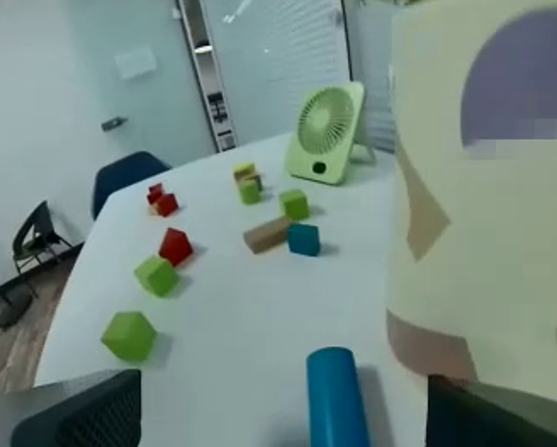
> Can you measure the green desk fan at pixel (326, 135) to the blue cylinder block at pixel (335, 407)?
38.1 cm.
> the depth at the blue cylinder block at pixel (335, 407)?
10.7 cm.
> how much farther is point (352, 53) compared to the green desk fan at pixel (326, 135)
8.8 cm.
